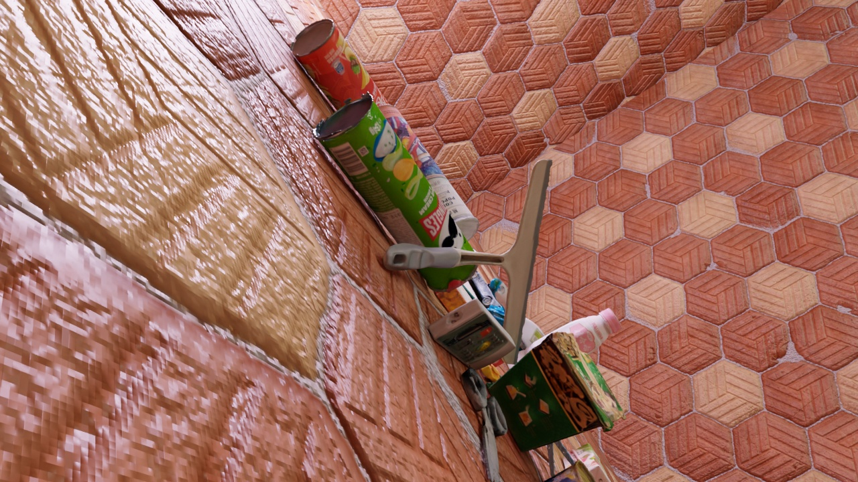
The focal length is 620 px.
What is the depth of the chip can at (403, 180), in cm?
66.1
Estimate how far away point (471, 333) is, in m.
0.80
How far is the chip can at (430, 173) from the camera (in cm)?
81.8
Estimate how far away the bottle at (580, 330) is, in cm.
103.8
